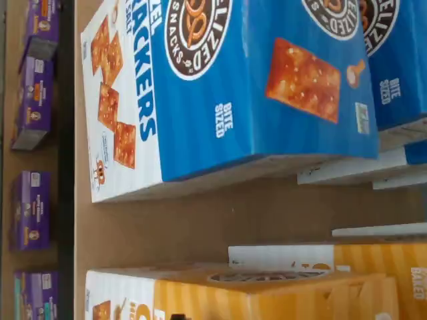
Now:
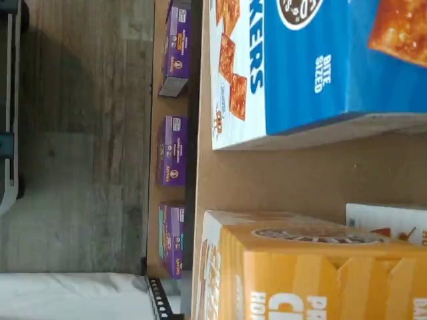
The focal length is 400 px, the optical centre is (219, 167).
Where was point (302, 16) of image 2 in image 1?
[196, 68]
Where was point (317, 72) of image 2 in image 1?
[217, 118]
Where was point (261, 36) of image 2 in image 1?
[150, 85]
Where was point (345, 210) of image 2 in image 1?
[227, 253]
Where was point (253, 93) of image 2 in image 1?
[144, 140]
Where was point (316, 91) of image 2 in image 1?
[218, 135]
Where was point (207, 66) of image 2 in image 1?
[82, 115]
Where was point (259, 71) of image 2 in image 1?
[151, 119]
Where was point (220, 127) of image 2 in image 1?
[102, 177]
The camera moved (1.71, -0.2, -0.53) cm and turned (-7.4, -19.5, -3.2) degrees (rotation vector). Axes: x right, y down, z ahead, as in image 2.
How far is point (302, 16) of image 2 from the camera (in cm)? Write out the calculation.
In image 1: (196, 68)
Lens distortion: small
With the camera's turn undone = (196, 68) rotated by (7.4, 19.5, 3.2) degrees = (345, 8)
Shift in x = 345 - 302 = 43 px
Pixels from centre = 345 - 219 = 126 px
Depth = (focal length * move right - pixels from centre * move ahead) / shift = (400 * 1.71 - 126 * (-0.53)) / 43 = (684 - (-66.78)) / 43 = 750.78 / 43 = 17.5 cm
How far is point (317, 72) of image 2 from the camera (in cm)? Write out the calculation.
In image 1: (217, 118)
Lens distortion: small
With the camera's turn undone = (217, 118) rotated by (7.4, 19.5, 3.2) degrees = (365, 63)
Shift in x = 365 - 317 = 48 px
Pixels from centre = 365 - 219 = 146 px
Depth = (focal length * move right - pixels from centre * move ahead) / shift = (400 * 1.71 - 146 * (-0.53)) / 48 = (684 - (-77.38)) / 48 = 761.38 / 48 = 15.9 cm
